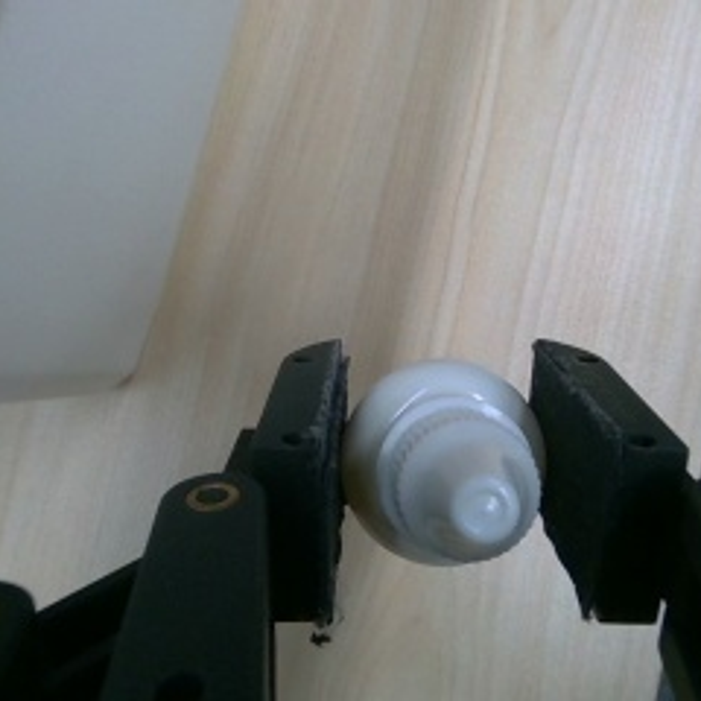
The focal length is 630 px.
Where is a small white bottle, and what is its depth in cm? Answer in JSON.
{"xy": [445, 454], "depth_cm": 8.2}
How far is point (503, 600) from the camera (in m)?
0.178
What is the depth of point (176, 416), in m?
0.180
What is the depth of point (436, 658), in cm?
17.6
